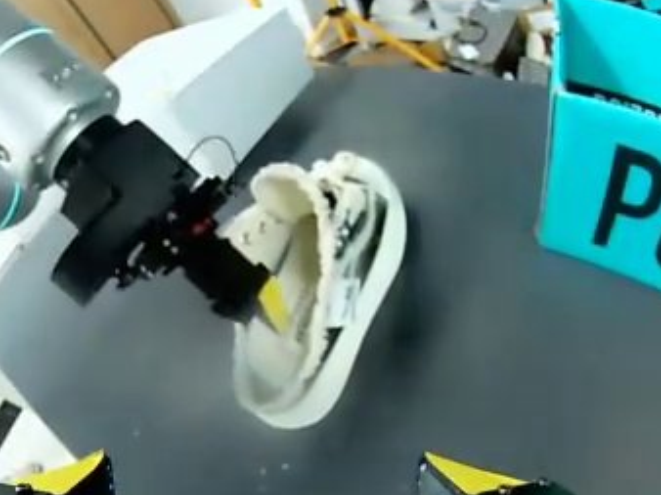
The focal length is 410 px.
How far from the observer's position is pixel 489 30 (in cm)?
155.4

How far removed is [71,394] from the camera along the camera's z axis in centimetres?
36.6

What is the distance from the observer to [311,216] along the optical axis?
0.311 meters

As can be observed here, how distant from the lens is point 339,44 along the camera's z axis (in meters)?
2.348

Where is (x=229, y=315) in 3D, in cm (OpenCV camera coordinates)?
(-7.1, 4.8, 28.5)

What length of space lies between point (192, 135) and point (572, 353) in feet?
1.477

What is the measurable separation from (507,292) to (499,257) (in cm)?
3.7

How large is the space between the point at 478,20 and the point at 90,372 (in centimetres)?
196.6

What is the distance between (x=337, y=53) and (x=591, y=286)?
2395 mm

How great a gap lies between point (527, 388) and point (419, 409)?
8.4 cm

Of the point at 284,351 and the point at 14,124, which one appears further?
the point at 284,351

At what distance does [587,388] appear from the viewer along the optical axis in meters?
0.253

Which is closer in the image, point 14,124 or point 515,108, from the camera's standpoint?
point 14,124

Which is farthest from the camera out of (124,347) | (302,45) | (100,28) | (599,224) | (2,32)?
(100,28)

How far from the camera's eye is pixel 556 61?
0.837 feet

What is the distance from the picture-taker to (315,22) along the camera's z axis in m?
2.191

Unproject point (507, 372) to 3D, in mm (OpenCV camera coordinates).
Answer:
(135, 87, 279)

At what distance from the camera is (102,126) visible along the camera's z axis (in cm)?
22.9

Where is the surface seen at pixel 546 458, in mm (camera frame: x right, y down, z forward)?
(155, 135, 230)

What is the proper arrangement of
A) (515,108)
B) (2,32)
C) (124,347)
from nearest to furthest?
(2,32)
(124,347)
(515,108)

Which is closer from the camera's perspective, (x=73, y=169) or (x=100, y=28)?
(x=73, y=169)

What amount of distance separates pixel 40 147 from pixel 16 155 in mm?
19

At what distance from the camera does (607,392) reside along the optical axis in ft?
0.806
